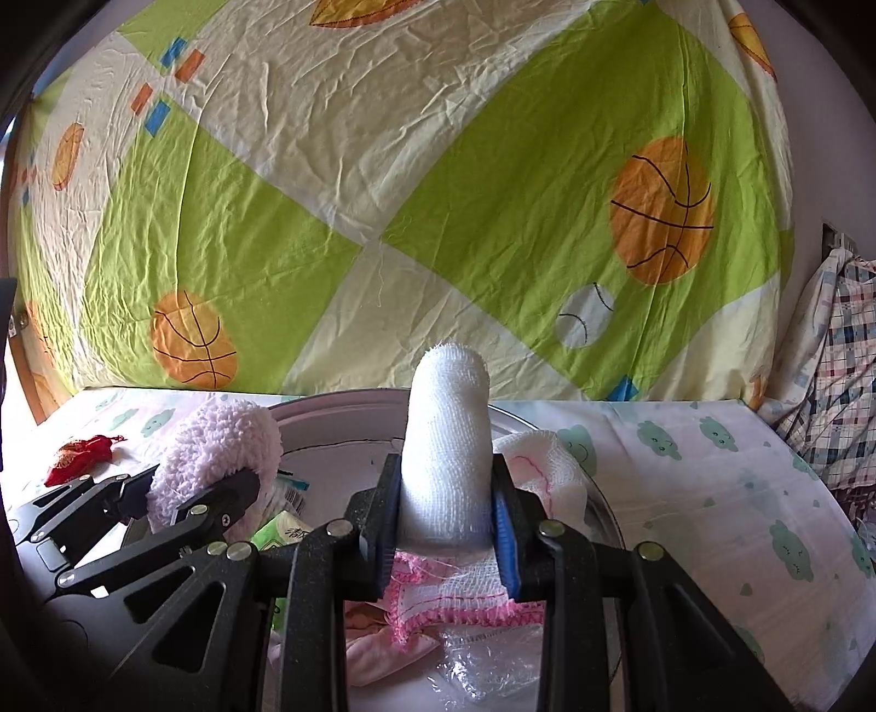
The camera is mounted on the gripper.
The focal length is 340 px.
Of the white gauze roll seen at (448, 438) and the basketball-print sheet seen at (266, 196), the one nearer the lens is the white gauze roll.
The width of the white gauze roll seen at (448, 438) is 30 mm.
